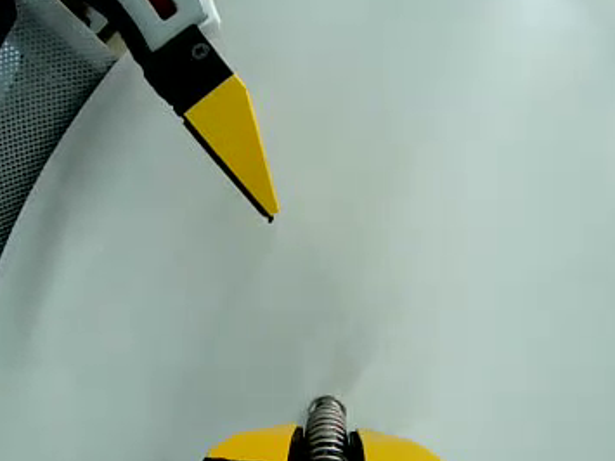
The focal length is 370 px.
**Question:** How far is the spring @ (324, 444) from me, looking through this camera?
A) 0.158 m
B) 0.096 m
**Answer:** B) 0.096 m

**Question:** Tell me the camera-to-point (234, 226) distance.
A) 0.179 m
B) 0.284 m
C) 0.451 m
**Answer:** A) 0.179 m

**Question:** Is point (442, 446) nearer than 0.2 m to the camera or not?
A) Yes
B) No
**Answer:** A) Yes

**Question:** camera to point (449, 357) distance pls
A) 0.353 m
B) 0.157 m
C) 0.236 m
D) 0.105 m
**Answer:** B) 0.157 m

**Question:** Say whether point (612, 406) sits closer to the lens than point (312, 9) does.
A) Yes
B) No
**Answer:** A) Yes

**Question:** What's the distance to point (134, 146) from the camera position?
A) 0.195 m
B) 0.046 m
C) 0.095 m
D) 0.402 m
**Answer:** A) 0.195 m

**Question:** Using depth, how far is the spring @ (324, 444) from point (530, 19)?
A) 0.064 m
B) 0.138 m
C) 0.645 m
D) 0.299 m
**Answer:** D) 0.299 m

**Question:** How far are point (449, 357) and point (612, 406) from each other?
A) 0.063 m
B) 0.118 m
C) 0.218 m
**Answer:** B) 0.118 m

